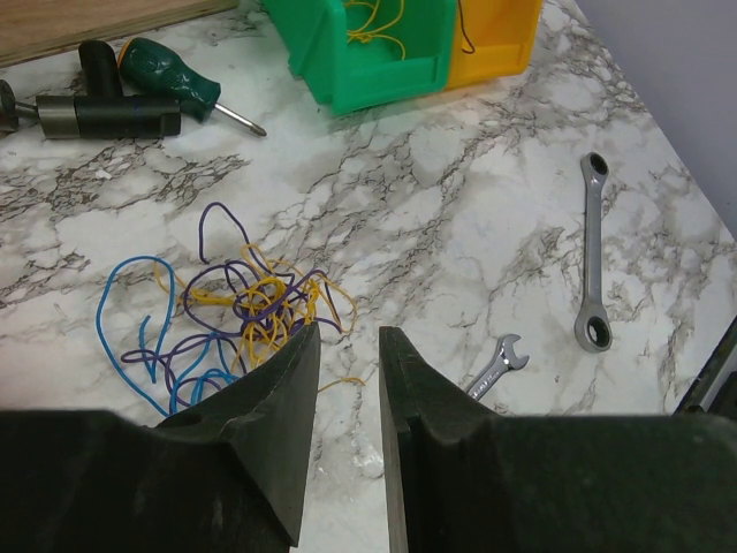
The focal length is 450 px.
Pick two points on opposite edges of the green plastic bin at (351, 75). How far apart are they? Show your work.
Physical size: about 13.1 cm
Edges: (290, 57), (449, 57)
Size in the image = 449 - 290 = 159 px
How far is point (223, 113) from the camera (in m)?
0.31
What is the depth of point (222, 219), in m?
0.30
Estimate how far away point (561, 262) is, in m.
0.43
